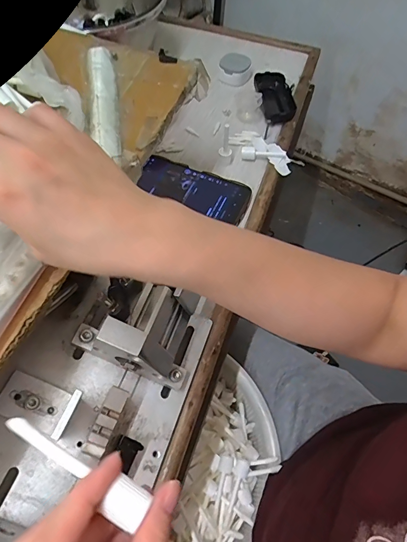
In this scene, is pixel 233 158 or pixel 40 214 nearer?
pixel 40 214

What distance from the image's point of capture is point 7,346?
24.1 centimetres

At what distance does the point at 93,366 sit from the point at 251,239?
0.656 ft

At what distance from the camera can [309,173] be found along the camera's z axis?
1.600 meters

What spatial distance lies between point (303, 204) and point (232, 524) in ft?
3.913

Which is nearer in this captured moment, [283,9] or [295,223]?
[283,9]

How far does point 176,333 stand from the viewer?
13.11 inches

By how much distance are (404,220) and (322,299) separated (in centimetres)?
147.6

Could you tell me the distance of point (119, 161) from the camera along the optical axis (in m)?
0.320

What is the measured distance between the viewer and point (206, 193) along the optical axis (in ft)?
1.628

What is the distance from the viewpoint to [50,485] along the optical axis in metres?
0.288

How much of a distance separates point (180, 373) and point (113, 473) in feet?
0.569

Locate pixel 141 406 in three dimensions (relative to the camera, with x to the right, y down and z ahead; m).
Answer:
(-0.057, 0.127, 0.334)

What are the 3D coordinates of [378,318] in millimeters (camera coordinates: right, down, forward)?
(122, 33, 249)

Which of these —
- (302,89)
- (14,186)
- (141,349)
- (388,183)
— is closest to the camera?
(14,186)

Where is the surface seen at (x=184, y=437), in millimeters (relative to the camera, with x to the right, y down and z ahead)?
(-18, 159, 341)

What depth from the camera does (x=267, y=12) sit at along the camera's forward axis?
1256 millimetres

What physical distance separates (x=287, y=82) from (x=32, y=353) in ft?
1.968

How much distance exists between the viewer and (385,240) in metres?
1.519

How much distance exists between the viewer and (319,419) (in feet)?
1.558

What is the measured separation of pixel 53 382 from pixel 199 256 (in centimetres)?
19.7

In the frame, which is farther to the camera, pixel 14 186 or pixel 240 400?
pixel 240 400

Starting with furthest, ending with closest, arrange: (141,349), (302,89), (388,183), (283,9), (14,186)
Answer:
1. (388,183)
2. (283,9)
3. (302,89)
4. (141,349)
5. (14,186)
